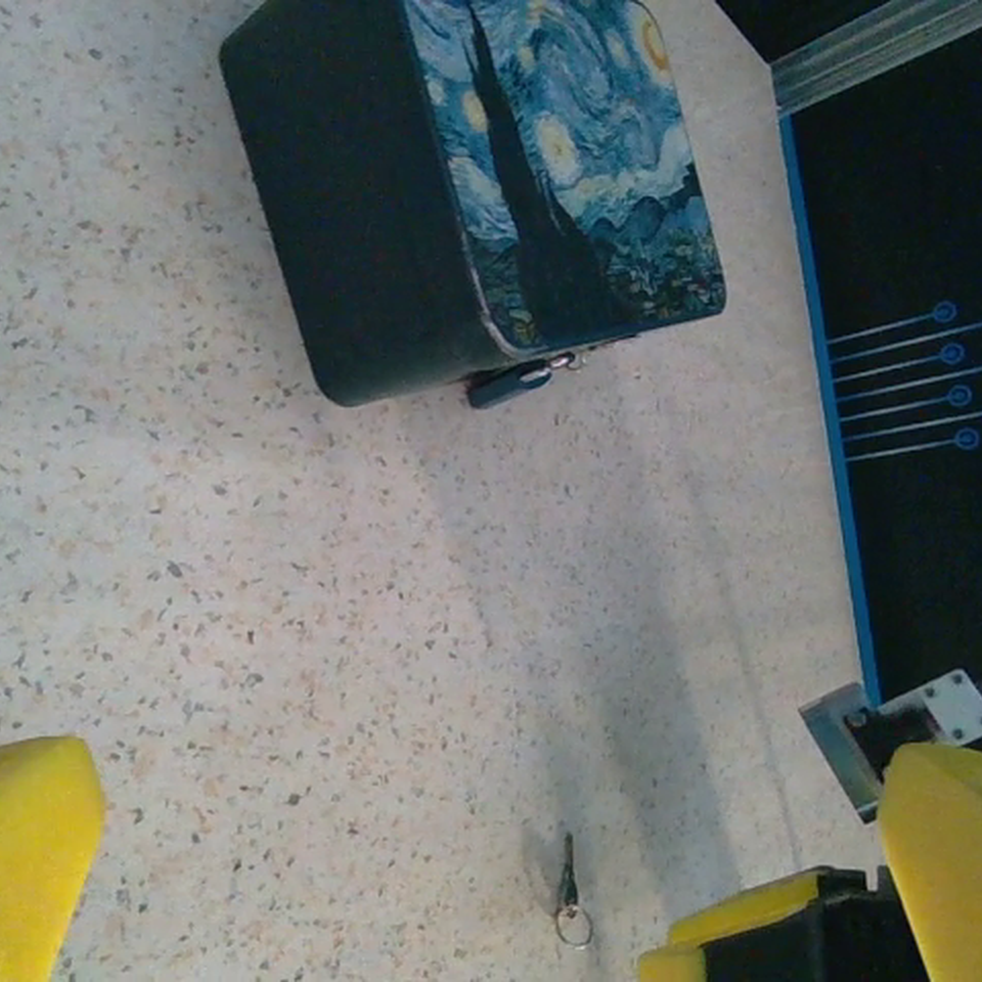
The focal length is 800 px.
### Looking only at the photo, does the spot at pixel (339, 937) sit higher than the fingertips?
No.

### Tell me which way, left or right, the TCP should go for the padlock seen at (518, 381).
Right.

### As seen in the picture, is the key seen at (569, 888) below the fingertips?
Yes.

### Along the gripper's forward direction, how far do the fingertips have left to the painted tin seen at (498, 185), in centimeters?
16.9 cm.

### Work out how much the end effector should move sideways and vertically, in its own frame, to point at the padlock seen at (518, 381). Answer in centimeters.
Right 1.0 cm, down 2.7 cm.

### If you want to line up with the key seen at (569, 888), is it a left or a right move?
Right.

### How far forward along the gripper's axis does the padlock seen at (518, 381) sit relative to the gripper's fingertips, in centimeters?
21.8 cm.

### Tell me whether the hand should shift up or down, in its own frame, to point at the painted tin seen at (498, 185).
Up.

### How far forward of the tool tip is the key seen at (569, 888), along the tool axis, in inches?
5.4 in.

